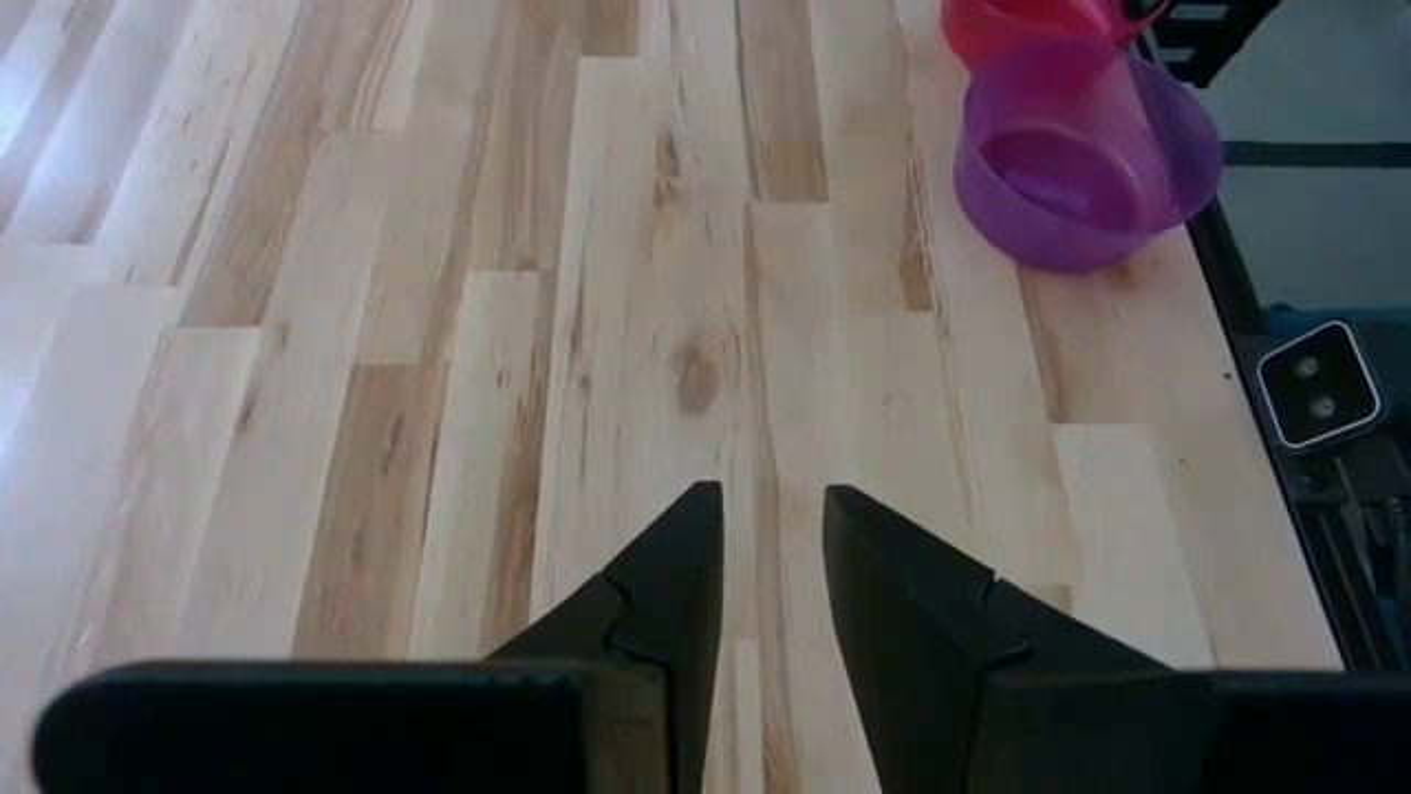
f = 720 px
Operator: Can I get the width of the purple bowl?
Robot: 0.118 m
